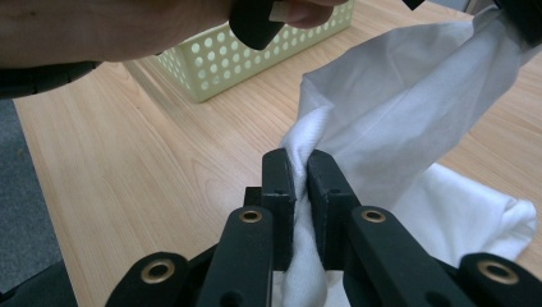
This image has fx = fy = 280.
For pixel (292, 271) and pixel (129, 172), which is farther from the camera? pixel (129, 172)
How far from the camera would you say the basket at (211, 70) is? 30 cm
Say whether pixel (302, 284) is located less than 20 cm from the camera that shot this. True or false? true
